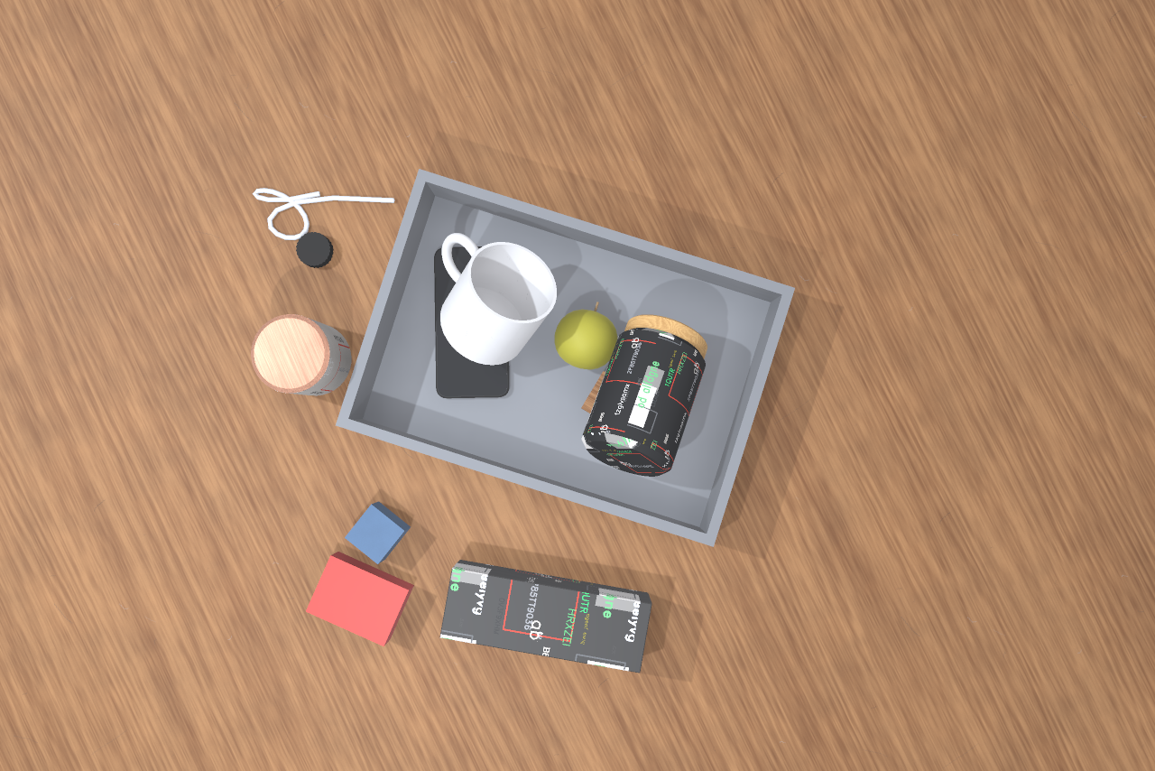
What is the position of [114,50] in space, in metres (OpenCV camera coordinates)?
(-0.480, -0.347, 1.220)

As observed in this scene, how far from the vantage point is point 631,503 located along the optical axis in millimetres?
1198

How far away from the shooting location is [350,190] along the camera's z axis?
3.980 feet

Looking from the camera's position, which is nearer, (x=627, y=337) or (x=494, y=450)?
(x=627, y=337)

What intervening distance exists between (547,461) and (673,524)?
15.4cm

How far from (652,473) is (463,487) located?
8.07 inches

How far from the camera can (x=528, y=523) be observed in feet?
3.940

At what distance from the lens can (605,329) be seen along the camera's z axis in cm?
114.9

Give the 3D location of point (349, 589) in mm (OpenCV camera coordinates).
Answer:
(-225, 202, 1163)

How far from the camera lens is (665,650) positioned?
1.196 meters

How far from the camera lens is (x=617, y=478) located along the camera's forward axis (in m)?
1.199

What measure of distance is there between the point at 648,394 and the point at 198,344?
1.553 ft

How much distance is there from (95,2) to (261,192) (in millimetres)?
266

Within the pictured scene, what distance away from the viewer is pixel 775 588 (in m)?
1.197

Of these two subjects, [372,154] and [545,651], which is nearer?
[545,651]

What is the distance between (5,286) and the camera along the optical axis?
1213 mm
